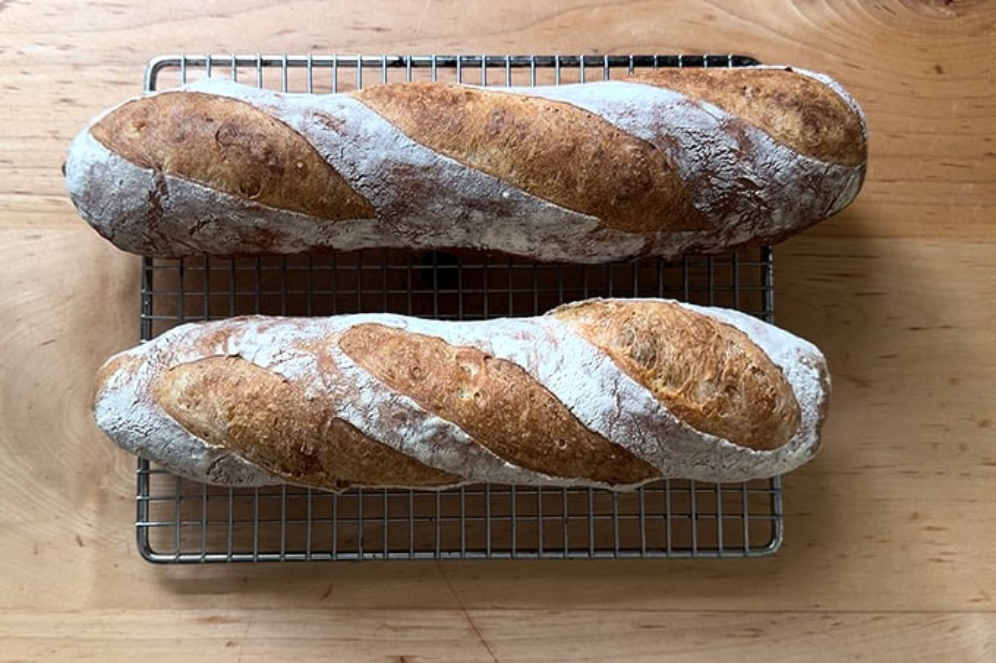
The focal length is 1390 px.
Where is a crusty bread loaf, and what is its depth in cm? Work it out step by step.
Pixel: (476, 167)
Edges: (66, 173), (863, 155)
Size in the image = sqrt((863 - 66)^2 + (173 - 155)^2) = 797 px
True size: about 37.0 cm
Depth = focal length * true size / size in the image = 1390 * 37.0 / 797 = 64.5 cm
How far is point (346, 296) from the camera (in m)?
0.70
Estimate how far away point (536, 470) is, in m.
0.64
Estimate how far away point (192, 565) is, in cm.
69.9
